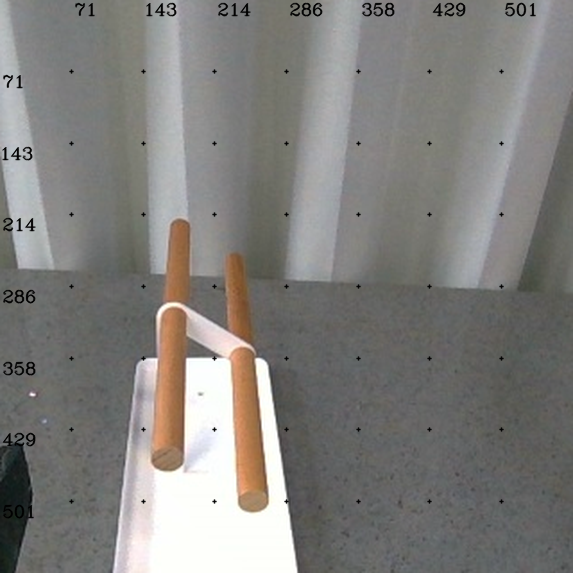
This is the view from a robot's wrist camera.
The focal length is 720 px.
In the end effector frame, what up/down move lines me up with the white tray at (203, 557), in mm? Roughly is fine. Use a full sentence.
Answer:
In the tool frame, the up-or-down offset from the tool line to the white tray at (203, 557) is 260mm down.
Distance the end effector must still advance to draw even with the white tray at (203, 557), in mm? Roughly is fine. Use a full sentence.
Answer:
Along the tool axis, the white tray at (203, 557) sits beyond the tool tip by 221mm.
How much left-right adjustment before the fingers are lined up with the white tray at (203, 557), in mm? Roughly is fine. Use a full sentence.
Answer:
The off-center distance of the white tray at (203, 557) from the gripper centerline is 35mm left.
